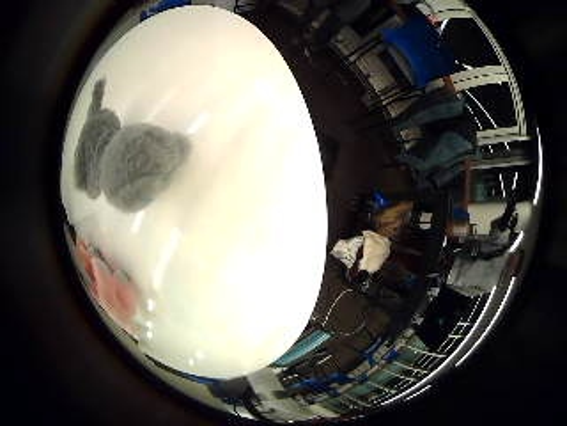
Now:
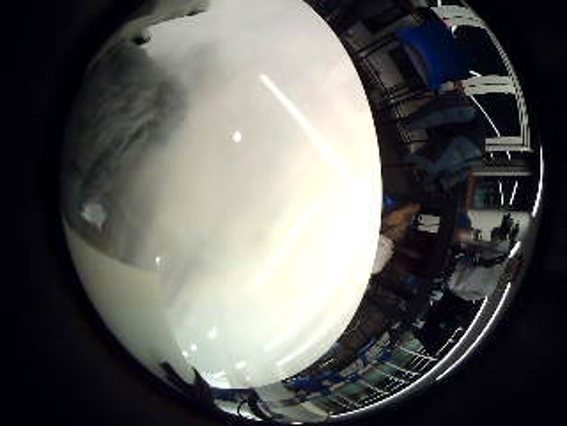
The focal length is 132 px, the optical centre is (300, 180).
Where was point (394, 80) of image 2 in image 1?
[385, 82]
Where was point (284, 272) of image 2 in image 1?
[245, 231]
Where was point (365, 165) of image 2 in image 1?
[303, 166]
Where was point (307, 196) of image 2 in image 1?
[256, 185]
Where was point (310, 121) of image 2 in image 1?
[258, 143]
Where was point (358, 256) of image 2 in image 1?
[305, 232]
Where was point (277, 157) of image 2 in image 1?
[238, 165]
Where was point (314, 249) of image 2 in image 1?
[264, 219]
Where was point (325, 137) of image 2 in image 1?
[268, 151]
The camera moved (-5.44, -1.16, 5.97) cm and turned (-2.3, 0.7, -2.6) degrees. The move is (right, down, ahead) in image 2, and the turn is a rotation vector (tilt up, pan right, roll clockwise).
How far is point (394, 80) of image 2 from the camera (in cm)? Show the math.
In image 1: (385, 82)
Lens distortion: too large to triangulate
Depth ≈ 137.4 cm
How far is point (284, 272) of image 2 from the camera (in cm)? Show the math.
In image 1: (245, 231)
Lens distortion: too large to triangulate
Depth ≈ 7.4 cm
